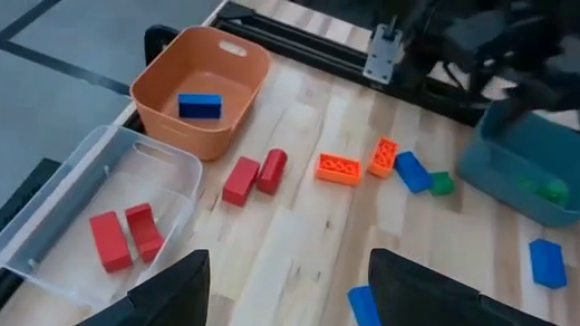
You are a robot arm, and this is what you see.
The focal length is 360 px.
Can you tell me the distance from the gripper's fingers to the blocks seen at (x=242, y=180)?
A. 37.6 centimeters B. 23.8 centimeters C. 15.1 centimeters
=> A. 37.6 centimeters
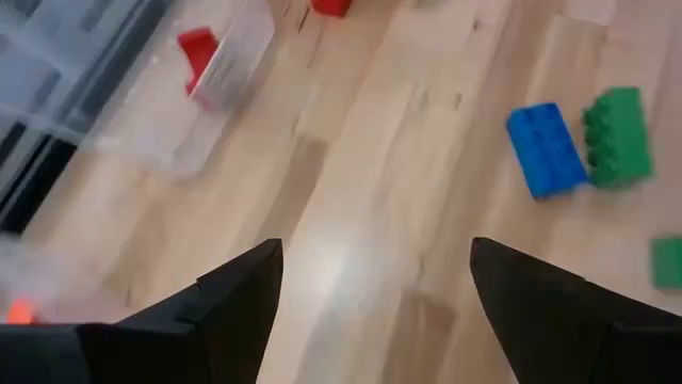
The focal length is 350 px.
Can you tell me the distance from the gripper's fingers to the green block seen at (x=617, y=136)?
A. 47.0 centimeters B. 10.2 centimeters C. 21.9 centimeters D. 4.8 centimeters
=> C. 21.9 centimeters
